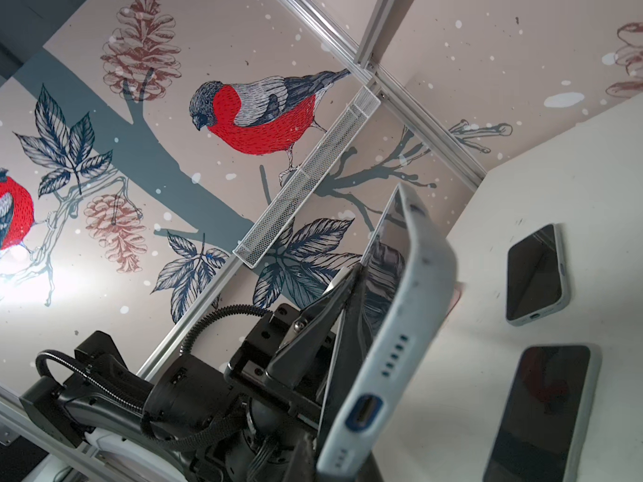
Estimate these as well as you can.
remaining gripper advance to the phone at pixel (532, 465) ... 11 cm.
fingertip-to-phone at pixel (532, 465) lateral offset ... 17 cm right.
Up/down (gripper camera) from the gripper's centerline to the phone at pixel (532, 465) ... Down.
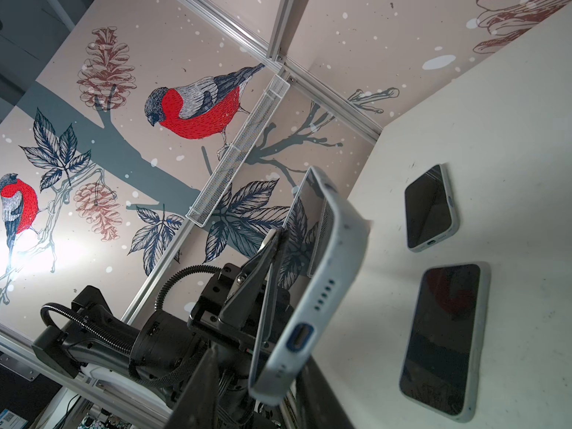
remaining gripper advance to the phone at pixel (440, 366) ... 10 cm.
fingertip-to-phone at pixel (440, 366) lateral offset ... 19 cm right.
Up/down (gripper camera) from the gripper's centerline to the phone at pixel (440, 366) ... Down.
